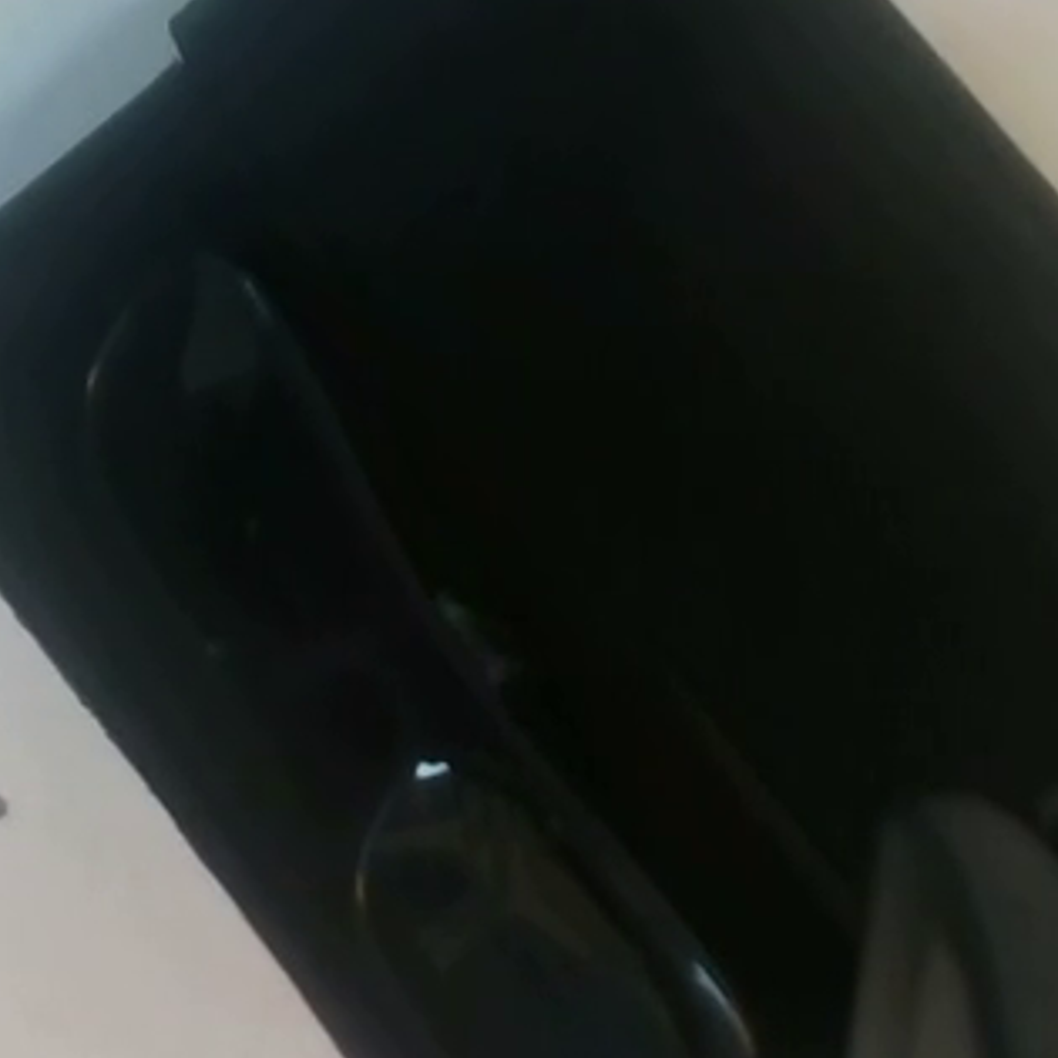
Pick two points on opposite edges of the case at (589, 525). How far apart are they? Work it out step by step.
Actual size ~ 13.0 cm
Edges: (180, 824), (1048, 191)
Size in pixels = sqrt((1048 - 180)**2 + (824 - 191)**2) = 1074 px
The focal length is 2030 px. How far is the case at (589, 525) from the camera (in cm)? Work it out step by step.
Depth = focal length * actual size / size in pixels = 2030 * 13.0 / 1074 = 24.6 cm
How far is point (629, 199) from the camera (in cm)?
24.5
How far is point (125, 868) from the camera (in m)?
0.297
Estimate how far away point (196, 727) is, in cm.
26.6
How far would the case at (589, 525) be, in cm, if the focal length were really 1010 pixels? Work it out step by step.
Depth = focal length * actual size / size in pixels = 1010 * 13.0 / 1074 = 12.2 cm
